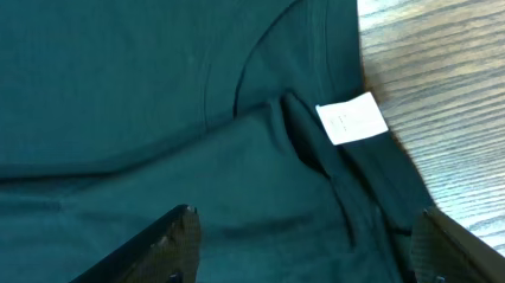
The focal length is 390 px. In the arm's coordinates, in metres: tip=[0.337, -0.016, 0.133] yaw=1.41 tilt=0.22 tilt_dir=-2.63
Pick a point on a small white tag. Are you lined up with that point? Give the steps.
Small white tag: at (351, 119)
Where the gripper would land: (338, 85)
Offset right in the image ~ 0.008 m
Offset up in the image ~ -0.019 m
Image right, in the arm's axes = (cos(yaw), sin(yaw)) = (cos(1.41), sin(1.41)) = (0.160, 0.987)
Image up, in the arm's axes = (-sin(yaw), cos(yaw)) = (-0.987, 0.160)
Move = offset right * image right + offset up * image up = 0.008 * (0.160, 0.987) + (-0.019) * (-0.987, 0.160) = (0.020, 0.005) m
Target = tip + move = (0.337, -0.016) + (0.020, 0.005) = (0.357, -0.011) m
Length of the move = sqrt(0.020**2 + 0.005**2) = 0.021 m
Lined up (within 0.02 m)? 0.021 >= 0.02, so no
